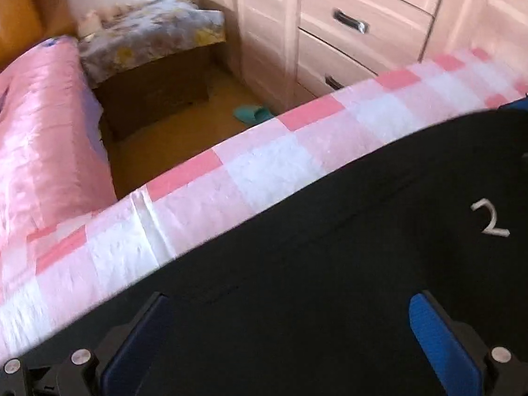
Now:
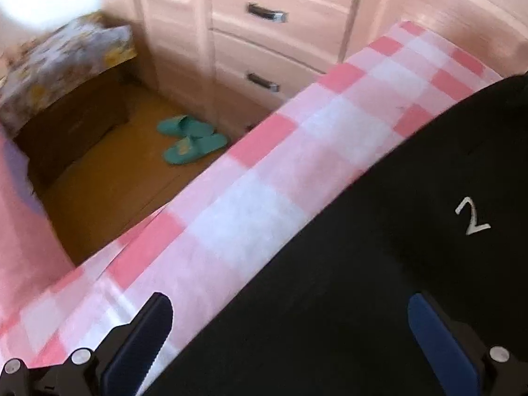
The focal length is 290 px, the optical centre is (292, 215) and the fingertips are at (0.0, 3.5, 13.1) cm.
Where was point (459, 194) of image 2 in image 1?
[479, 195]
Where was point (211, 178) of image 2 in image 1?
[256, 133]
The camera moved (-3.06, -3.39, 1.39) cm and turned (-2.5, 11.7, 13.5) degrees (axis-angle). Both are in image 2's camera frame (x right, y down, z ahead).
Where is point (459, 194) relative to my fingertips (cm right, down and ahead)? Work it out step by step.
Match in image 1: (479, 195)
Lens distortion: too large to triangulate
Depth by eye ~ 19.0 cm
Right of the camera ~ 12.5 cm
Down from the camera ~ -1.5 cm
Offset = (right, down, depth) - fingertips = (12.5, -1.5, 19.0) - (0.0, 3.5, 13.1) = (12.5, -5.0, 5.9) cm
Would closing now pinch that exact spot? no
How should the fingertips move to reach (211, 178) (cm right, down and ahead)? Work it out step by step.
Match in image 1: (256, 133)
Lens distortion: small
Without the rotation = (256, 133) rotated by (2.5, -11.7, -13.5) degrees = (172, 133)
Parallax in y = 133 - 178 = -45 px
Pixels from centre = 133 - 215 = -82 px
Depth = (focal length * move down - pixels from centre * move ahead) / parallax = (290 * (-3.39) - (-82) * 1.39) / (-45) = (-983.1 - (-113.98)) / (-45) = -869.12 / (-45) = 19.3 cm
Right of the camera = (x - centre x) * depth / focal length = (211 - 292) * 19.3 / 290 = -5.4 cm
Down from the camera = (y - centre y) * depth / focal length = (178 - 215) * 19.3 / 290 = -2.5 cm
Offset = (right, down, depth) - fingertips = (-5.4, -2.5, 19.3) - (0.0, 3.5, 13.1) = (-5.4, -6.0, 6.2) cm
Would closing now pinch that exact spot? no
